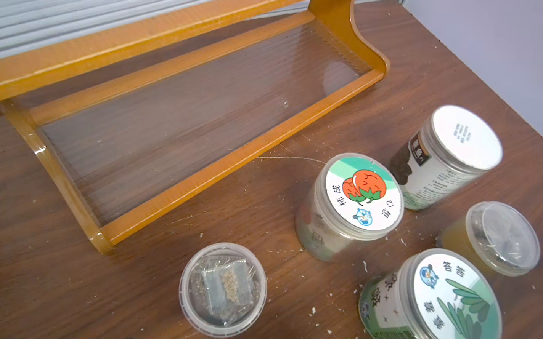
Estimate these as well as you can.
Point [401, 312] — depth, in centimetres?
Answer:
21.2 cm
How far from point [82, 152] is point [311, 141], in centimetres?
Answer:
29.1 cm
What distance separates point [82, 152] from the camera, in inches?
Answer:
11.6 in
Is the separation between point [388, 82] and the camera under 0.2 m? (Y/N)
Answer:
N
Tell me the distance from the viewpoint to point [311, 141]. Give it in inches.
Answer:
14.9 in
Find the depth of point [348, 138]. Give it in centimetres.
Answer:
39.8 cm
